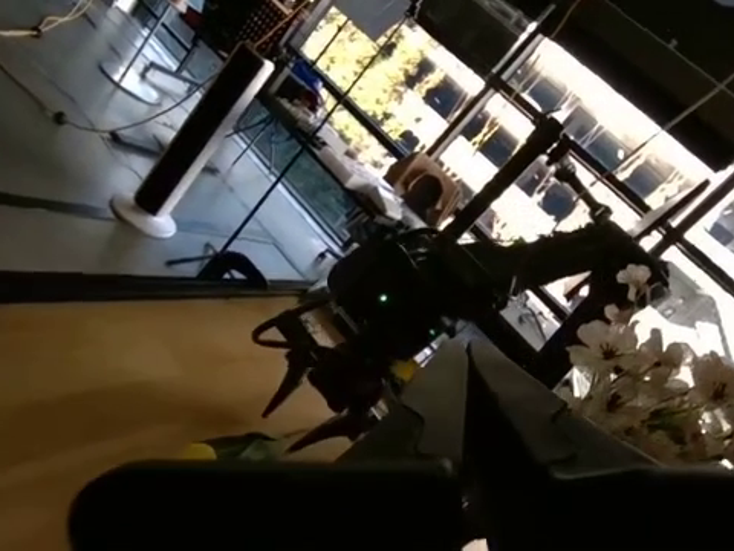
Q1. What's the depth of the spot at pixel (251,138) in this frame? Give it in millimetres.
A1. 3877 millimetres

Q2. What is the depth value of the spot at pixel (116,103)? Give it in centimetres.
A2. 314.5 centimetres

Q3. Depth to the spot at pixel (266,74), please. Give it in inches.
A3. 84.3 inches

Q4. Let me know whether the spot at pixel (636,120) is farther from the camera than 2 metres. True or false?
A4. True

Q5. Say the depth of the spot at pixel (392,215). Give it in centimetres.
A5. 215.1 centimetres

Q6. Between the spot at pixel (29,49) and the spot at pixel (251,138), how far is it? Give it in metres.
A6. 1.415 metres

